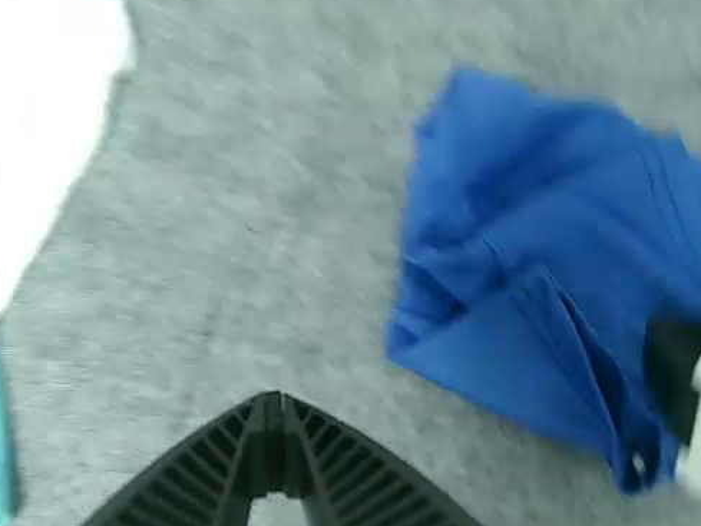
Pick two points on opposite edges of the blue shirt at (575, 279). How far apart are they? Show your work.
True size ≈ 13.6 cm
Endpoints: (508, 417), (647, 132)
Apparent size = sqrt((647 - 508)^2 + (417 - 132)^2) = 317 px
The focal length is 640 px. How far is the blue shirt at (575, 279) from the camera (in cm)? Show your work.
Depth = focal length * true size / apparent size = 640 * 13.6 / 317 = 27.5 cm
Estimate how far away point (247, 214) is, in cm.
28.5
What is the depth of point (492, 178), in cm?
27.0
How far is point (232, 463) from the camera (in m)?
0.109
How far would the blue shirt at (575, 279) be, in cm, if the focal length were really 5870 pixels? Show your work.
Depth = focal length * true size / apparent size = 5870 * 13.6 / 317 = 251.8 cm
